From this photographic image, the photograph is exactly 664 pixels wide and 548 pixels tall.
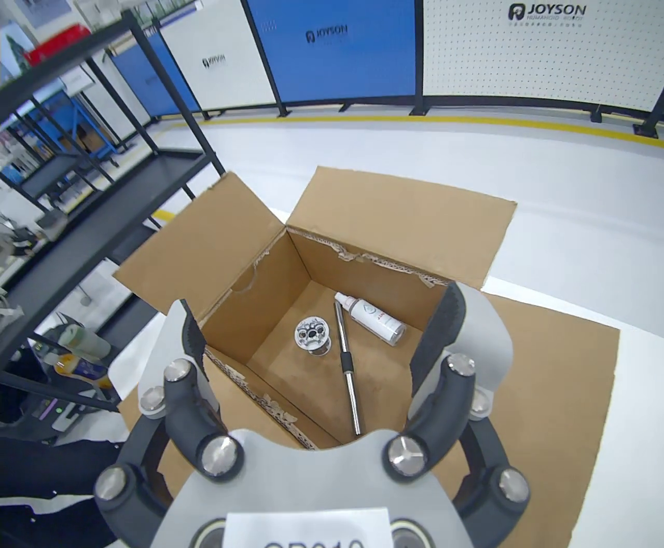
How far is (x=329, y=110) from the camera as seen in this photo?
2540 mm

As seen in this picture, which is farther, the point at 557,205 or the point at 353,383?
the point at 557,205

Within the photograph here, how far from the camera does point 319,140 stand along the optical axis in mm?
2238

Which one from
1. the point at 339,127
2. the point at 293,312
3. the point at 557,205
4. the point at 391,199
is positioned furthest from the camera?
the point at 339,127

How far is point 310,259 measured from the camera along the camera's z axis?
1.542 ft

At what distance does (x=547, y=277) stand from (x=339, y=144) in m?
1.758

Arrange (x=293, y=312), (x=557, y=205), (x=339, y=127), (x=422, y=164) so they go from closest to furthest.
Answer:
(x=293, y=312)
(x=557, y=205)
(x=422, y=164)
(x=339, y=127)

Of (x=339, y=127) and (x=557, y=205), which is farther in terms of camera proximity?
(x=339, y=127)

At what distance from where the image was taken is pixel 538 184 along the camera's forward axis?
1.355m

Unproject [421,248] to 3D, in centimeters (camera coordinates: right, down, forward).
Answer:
(11.8, -2.6, 31.8)

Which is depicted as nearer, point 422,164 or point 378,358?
point 378,358

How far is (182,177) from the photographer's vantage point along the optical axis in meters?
0.706

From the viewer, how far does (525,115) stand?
1726 mm

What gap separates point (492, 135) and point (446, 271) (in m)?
1.961

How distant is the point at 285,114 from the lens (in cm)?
276.0

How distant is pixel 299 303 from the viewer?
0.523m

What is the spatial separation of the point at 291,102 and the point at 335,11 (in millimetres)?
983

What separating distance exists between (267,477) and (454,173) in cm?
184.7

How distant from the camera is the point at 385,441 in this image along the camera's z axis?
0.204ft

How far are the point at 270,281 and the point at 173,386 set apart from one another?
1.246 ft

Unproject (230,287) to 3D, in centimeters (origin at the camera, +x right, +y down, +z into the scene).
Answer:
(-15.1, 2.8, 38.9)

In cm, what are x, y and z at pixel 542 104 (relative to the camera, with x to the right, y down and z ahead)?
(148.8, -115.4, 162.2)

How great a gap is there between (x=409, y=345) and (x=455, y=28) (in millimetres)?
2193
